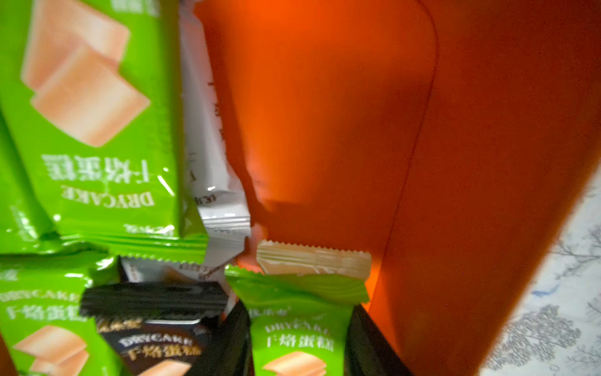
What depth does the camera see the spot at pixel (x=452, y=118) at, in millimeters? 68 mm
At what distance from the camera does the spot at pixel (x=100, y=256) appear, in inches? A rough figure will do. 3 in
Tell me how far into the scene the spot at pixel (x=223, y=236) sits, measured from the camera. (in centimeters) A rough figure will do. 9 cm
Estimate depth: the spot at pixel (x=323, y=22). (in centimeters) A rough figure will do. 7 cm
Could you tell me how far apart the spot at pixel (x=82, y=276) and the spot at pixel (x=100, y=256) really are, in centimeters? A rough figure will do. 1 cm
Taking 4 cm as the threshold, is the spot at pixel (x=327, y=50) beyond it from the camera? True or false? true
